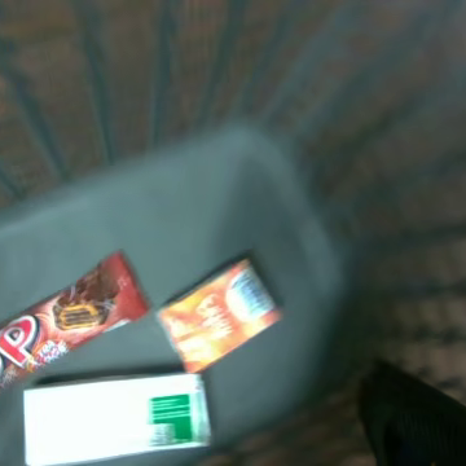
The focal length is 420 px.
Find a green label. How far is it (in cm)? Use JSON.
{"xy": [171, 416], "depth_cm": 30.0}
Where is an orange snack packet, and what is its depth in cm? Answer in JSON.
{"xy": [225, 311], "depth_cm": 30.6}
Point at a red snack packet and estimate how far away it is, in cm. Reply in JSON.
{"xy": [101, 302], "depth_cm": 31.3}
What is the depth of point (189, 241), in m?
0.337
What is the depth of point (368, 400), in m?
0.093
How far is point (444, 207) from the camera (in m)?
0.232
